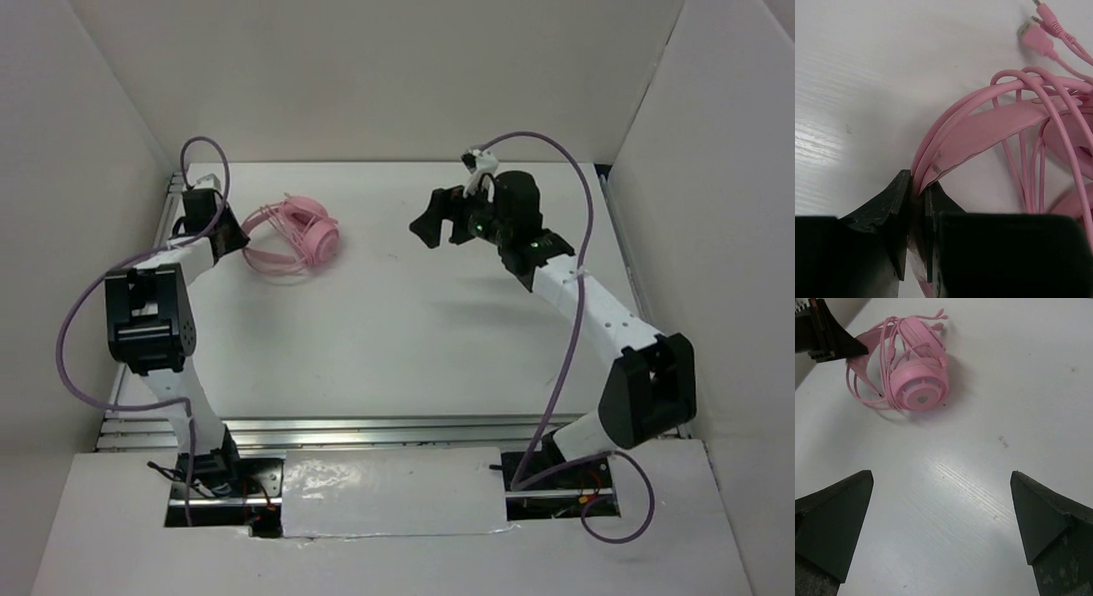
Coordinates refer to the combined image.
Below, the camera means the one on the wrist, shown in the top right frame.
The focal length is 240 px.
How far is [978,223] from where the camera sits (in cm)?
3.7

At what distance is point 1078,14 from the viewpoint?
257 mm

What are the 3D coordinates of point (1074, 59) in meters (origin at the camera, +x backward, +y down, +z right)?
(-0.258, -0.091, 0.134)

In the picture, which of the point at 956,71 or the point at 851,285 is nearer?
the point at 851,285

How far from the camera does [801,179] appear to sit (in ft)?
0.573

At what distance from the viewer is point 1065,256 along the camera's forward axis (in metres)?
0.034

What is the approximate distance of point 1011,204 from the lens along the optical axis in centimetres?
23.8

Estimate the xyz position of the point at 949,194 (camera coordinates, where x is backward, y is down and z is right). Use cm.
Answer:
(-21.5, 4.0, 0.4)

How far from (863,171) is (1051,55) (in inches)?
7.86

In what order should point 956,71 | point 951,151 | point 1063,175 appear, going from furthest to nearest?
1. point 1063,175
2. point 956,71
3. point 951,151

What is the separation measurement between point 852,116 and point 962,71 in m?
0.101

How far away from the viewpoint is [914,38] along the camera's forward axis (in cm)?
20.1

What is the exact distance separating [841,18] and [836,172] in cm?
11.8

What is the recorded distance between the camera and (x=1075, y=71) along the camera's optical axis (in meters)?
0.256

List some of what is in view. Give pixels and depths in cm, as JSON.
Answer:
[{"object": "headband", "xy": [990, 130], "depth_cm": 12.6}]

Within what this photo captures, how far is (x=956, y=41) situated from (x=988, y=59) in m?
0.033

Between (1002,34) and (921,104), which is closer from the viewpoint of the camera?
(921,104)

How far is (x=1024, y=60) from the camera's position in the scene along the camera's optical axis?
23.8 centimetres
